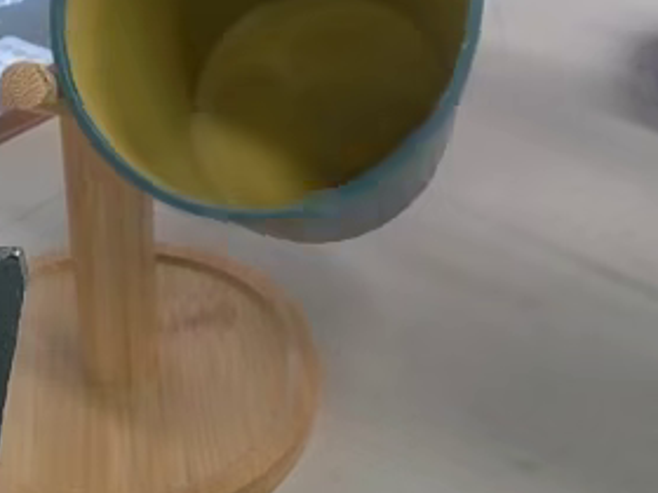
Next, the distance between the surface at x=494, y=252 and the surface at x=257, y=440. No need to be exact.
Around 14 centimeters
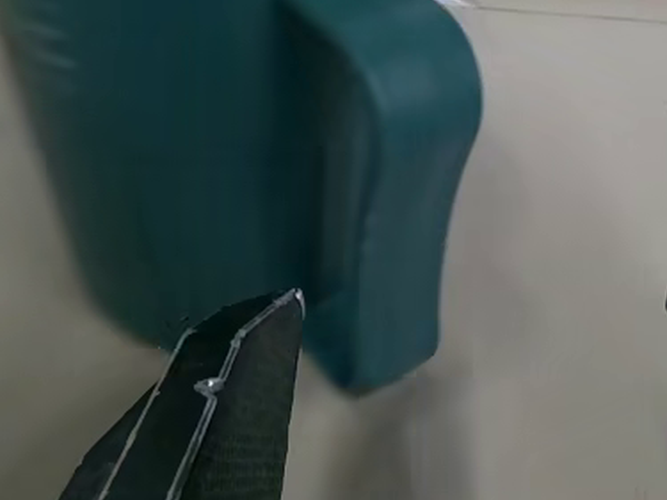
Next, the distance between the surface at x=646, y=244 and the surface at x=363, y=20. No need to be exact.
Around 11 centimeters
